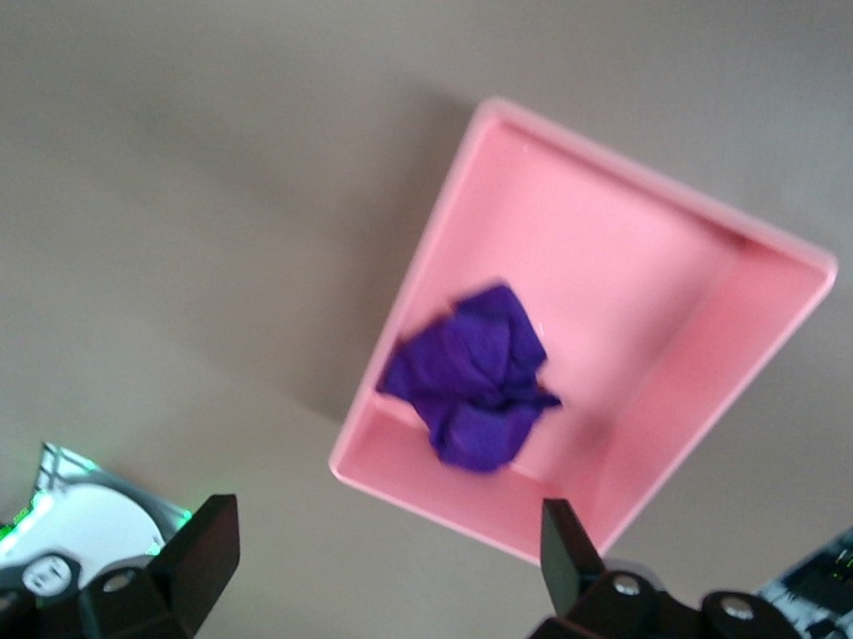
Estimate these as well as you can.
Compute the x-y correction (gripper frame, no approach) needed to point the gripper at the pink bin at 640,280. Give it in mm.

Right by 193 mm; up by 63 mm.

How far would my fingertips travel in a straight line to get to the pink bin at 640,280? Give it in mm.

348 mm.

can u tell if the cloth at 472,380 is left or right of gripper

Right.

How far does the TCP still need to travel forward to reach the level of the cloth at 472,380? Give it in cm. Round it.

31 cm.

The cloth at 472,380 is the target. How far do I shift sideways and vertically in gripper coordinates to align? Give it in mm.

Right by 53 mm; down by 30 mm.

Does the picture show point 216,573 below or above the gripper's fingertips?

Below.

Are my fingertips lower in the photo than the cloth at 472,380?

Yes.

